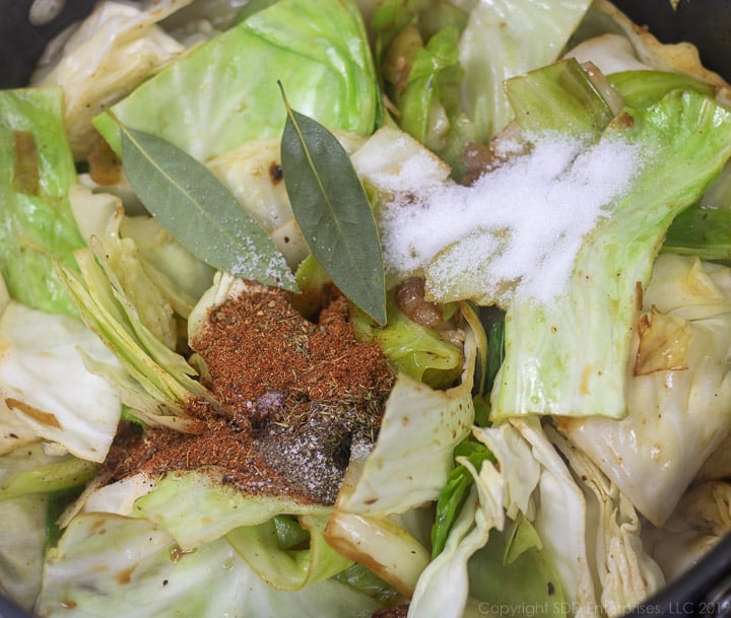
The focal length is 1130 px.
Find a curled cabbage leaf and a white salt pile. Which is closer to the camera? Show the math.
Curled cabbage leaf: at (403, 479), depth ≈ 31.2 cm
White salt pile: at (505, 218), depth ≈ 34.8 cm
Compare the depths: 31.2 < 34.8
Closer: curled cabbage leaf
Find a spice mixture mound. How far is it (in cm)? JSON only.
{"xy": [273, 400], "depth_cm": 33.0}
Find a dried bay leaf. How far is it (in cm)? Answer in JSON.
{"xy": [334, 213], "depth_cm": 34.9}
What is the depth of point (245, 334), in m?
0.340
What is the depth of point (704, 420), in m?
0.314
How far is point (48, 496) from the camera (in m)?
0.355
